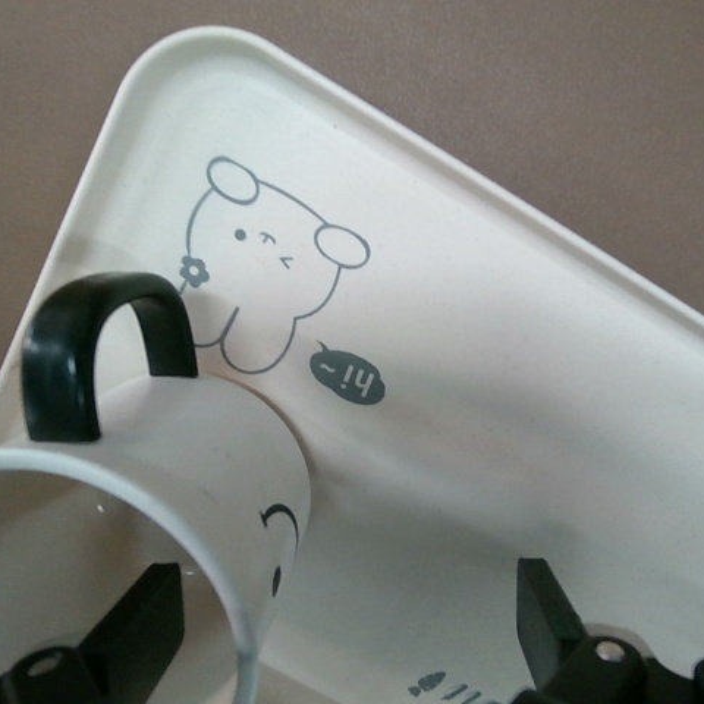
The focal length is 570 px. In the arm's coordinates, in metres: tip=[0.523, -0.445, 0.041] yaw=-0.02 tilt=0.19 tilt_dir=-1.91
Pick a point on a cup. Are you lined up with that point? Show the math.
Cup: pixel (135, 543)
Going straight down, the gripper lands at: (368, 493)
Gap right in the picture ≈ -0.089 m
Gap up in the picture ≈ -0.018 m
Picture right, in the arm's axes = (cos(yaw), sin(yaw)) = (cos(-0.02), sin(-0.02)) = (1.000, -0.020)
Picture up, in the arm's axes = (-sin(yaw), cos(yaw)) = (0.020, 1.000)
Move = gap right · picture right + gap up · picture up = -0.089 · (1.000, -0.020) + (-0.018) · (0.020, 1.000) = (-0.089, -0.016) m
Goal = tip + move = (0.523, -0.445) + (-0.089, -0.016) = (0.434, -0.461) m
Distance to move = √((-0.089)² + (-0.016)²) = 0.090 m
Lined up (within 0.02 m)? 0.090 ≥ 0.02, so no
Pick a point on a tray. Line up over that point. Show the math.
Tray: pixel (618, 398)
Going straight down, the gripper lands at: (368, 493)
Gap right in the picture ≈ 0.087 m
Gap up in the picture ≈ 0.037 m
Picture right, in the arm's axes = (cos(yaw), sin(yaw)) = (cos(-0.02), sin(-0.02)) = (1.000, -0.020)
Picture up, in the arm's axes = (-sin(yaw), cos(yaw)) = (0.020, 1.000)
Move = gap right · picture right + gap up · picture up = 0.087 · (1.000, -0.020) + 0.037 · (0.020, 1.000) = (0.088, 0.035) m
Goal = tip + move = (0.523, -0.445) + (0.088, 0.035) = (0.611, -0.410) m
Distance to move = √(0.088² + 0.035²) = 0.095 m
Lined up before moving (within 0.02 m)? 0.095 ≥ 0.02, so no
